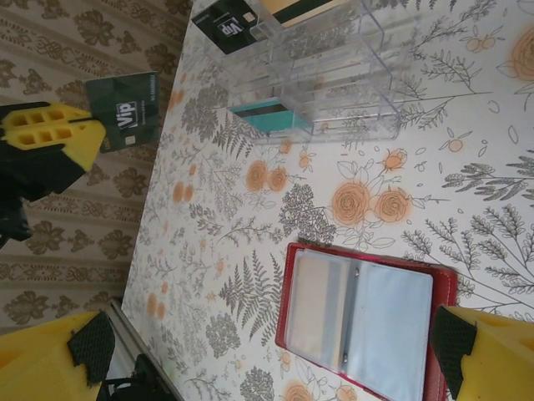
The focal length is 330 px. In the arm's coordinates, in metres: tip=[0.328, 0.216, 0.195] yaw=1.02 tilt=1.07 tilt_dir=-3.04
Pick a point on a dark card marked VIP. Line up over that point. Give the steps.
Dark card marked VIP: at (125, 112)
Going straight down, the gripper lands at: (481, 314)
Gap right in the image ~ -0.172 m
Gap up in the image ~ 0.160 m
Image right, in the arm's axes = (cos(yaw), sin(yaw)) = (cos(1.02), sin(1.02)) = (0.523, 0.852)
Image up, in the arm's axes = (-sin(yaw), cos(yaw)) = (-0.852, 0.523)
Move = gap right * image right + gap up * image up = -0.172 * (0.523, 0.852) + 0.160 * (-0.852, 0.523) = (-0.226, -0.063) m
New position = tip + move = (0.328, 0.216) + (-0.226, -0.063) = (0.102, 0.153) m
Length of the move = sqrt((-0.226)**2 + (-0.063)**2) = 0.235 m
Lined up before the move (within 0.02 m)? 0.235 >= 0.02, so no
